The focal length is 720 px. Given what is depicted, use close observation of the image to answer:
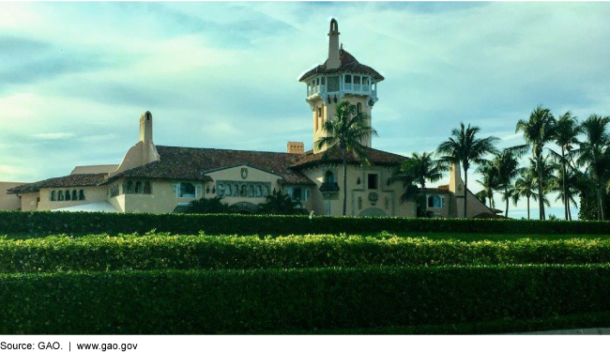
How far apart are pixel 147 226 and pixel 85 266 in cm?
2480

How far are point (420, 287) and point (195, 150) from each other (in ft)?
157

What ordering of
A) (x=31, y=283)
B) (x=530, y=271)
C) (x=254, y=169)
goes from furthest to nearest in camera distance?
(x=254, y=169)
(x=530, y=271)
(x=31, y=283)

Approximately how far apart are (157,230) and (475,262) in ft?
86.0

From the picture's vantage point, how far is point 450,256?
24.1 meters

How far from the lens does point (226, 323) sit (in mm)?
18250

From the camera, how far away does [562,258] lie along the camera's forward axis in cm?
2559

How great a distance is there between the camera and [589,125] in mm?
65688

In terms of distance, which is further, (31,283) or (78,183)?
(78,183)

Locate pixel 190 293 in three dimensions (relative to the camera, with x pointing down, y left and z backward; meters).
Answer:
(2.92, 2.85, -18.06)

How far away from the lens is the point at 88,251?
67.2 ft

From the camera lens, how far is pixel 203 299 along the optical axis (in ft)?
59.5

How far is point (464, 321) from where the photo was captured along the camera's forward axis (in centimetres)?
2025

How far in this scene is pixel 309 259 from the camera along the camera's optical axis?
880 inches

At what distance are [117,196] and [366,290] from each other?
144 ft

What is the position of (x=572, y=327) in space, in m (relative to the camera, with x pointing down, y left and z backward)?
(4.27, -7.59, -20.44)

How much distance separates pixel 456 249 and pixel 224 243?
26.3ft

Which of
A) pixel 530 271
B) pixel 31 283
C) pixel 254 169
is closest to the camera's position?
pixel 31 283

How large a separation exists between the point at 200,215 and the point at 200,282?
2910 centimetres

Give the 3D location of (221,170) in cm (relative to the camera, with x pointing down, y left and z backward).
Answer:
(-51, 709, -6088)

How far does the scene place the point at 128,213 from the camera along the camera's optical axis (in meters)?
45.4

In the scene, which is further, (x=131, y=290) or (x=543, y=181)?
(x=543, y=181)

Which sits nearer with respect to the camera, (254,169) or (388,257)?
(388,257)
